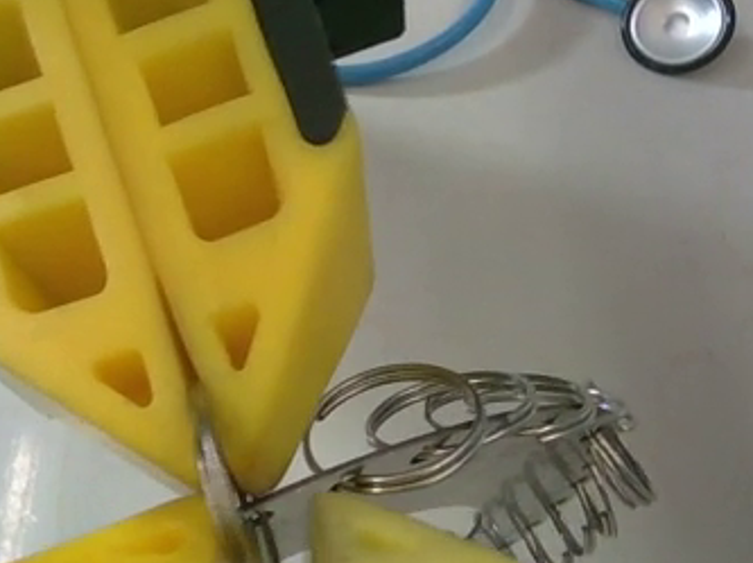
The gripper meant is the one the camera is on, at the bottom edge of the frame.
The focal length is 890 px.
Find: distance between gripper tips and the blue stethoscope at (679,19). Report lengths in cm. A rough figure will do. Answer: 36
